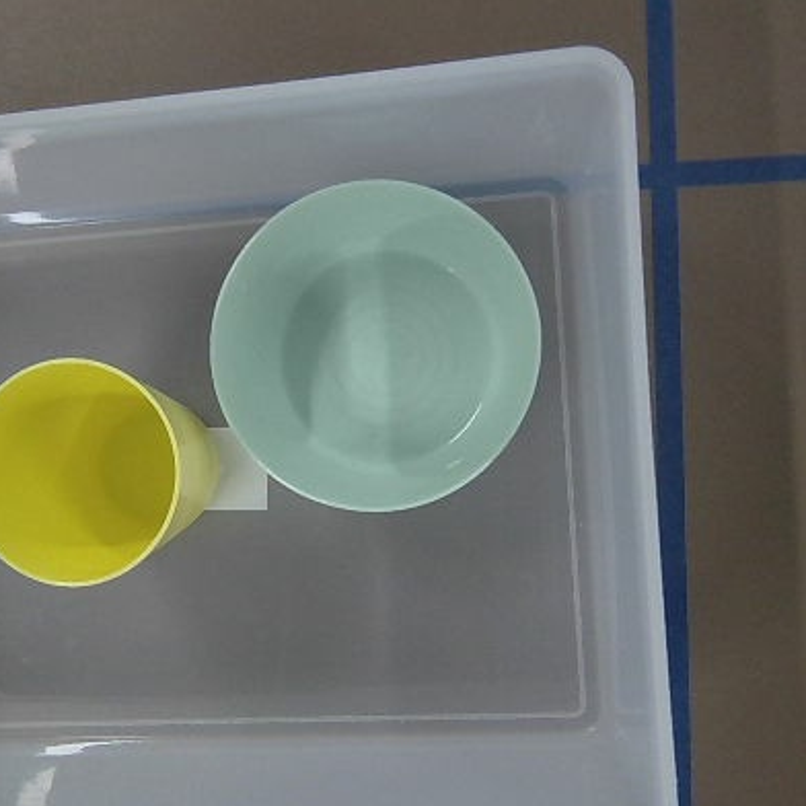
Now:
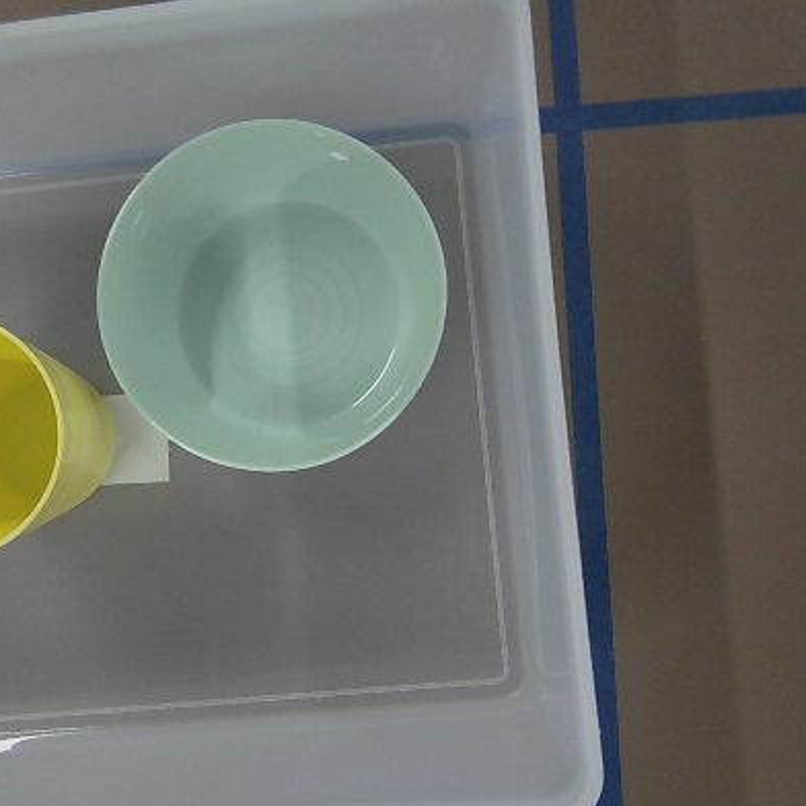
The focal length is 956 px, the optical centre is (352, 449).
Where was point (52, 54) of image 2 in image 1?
[182, 123]
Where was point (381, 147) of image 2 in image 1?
[480, 200]
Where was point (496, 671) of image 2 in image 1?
[573, 705]
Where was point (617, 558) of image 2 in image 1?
[696, 602]
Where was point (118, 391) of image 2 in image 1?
[223, 424]
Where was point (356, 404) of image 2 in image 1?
[447, 444]
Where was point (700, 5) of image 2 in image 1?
[799, 66]
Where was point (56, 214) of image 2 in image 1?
[170, 255]
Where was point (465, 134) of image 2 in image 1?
[562, 188]
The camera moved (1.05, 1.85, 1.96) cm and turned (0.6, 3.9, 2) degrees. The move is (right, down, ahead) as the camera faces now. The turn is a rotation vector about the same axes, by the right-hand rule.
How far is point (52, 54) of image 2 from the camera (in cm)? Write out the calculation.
In image 1: (182, 123)
Lens distortion: small
Without the rotation = (182, 123) rotated by (-0.6, -3.9, -2) degrees = (103, 137)
Shift in y = 137 − 54 = 83 px
Pixels from centre = 137 − 449 = -312 px
Depth = (focal length × move down − pixels from centre × move ahead) ÷ shift = (956 × 1.85 − (-312) × 1.96) ÷ 83 = (1768.6 − (-611.52)) ÷ 83 = 2380.12 ÷ 83 = 28.7 cm
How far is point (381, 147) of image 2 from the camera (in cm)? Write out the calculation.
In image 1: (480, 200)
Lens distortion: small
Without the rotation = (480, 200) rotated by (-0.6, -3.9, -2) degrees = (406, 209)
Shift in y = 209 − 147 = 62 px
Pixels from centre = 209 − 449 = -240 px
Depth = (focal length × move down − pixels from centre × move ahead) ÷ shift = (956 × 1.85 − (-240) × 1.96) ÷ 62 = (1768.6 − (-470.4)) ÷ 62 = 2239 ÷ 62 = 36.1 cm
